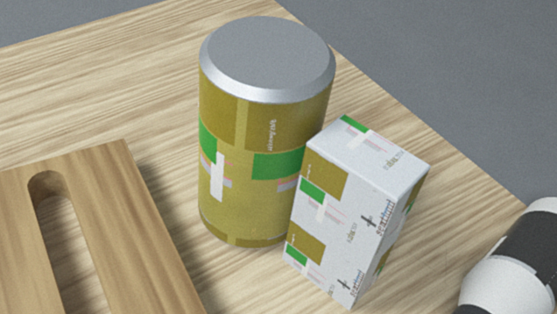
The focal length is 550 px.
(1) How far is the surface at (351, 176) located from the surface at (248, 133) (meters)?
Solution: 0.052 metres
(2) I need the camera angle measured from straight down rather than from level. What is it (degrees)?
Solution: 44°
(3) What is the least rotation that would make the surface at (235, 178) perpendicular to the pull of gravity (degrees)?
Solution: 90°
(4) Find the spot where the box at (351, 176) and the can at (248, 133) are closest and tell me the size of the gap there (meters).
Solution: 0.006 metres
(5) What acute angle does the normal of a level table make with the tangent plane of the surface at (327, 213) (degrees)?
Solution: 0°
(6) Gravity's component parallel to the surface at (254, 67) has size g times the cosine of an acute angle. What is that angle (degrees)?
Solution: 90°
